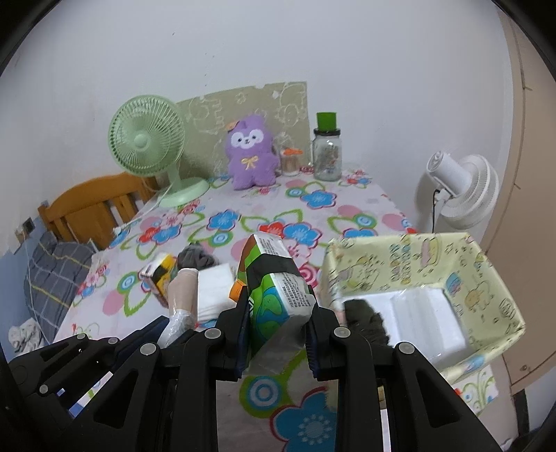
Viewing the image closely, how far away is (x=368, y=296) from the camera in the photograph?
248 mm

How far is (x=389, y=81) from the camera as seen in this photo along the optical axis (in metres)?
0.484

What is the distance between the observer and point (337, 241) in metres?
0.209

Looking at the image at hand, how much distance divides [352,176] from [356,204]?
0.570ft

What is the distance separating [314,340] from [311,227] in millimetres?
337

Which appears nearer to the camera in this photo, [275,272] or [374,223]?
[275,272]

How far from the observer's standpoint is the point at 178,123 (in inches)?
16.32

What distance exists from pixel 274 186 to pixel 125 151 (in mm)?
413

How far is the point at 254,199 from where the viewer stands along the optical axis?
20.57 inches

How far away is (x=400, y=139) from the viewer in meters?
0.606

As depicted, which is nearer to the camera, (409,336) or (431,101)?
(409,336)

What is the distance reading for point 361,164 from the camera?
67.4 centimetres

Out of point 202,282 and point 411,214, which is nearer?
point 202,282

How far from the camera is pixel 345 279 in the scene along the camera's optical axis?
0.236 m

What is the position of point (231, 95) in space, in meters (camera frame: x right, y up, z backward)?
(-0.137, 0.435, -0.538)

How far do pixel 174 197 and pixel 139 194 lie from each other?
0.300 m

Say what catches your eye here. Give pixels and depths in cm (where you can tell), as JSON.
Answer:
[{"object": "pale yellow cartoon-print box", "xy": [487, 278]}, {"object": "flower-patterned tablecloth", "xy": [313, 205], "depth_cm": 46.7}, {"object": "soft tissue pack", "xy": [275, 296], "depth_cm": 8.9}]

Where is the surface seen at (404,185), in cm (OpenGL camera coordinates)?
(50.1, 20.5, -71.2)
